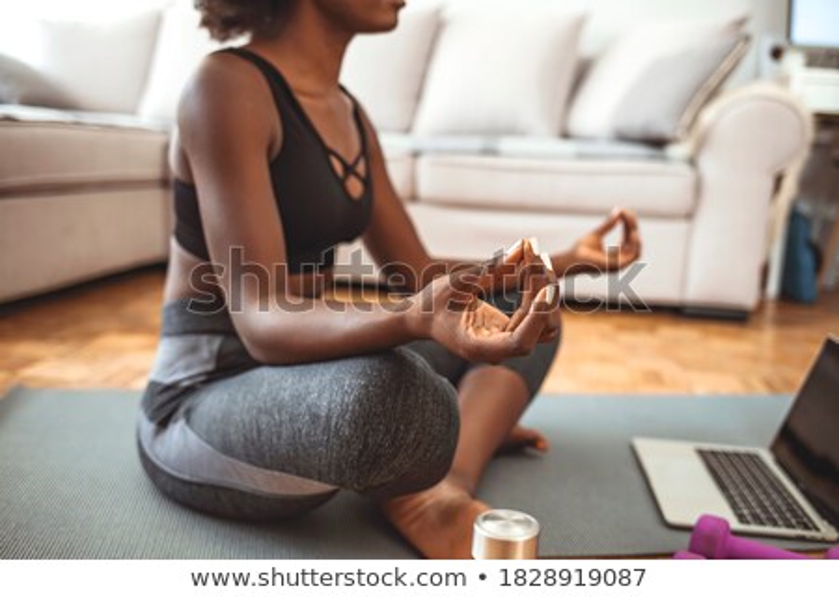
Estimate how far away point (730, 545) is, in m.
0.700
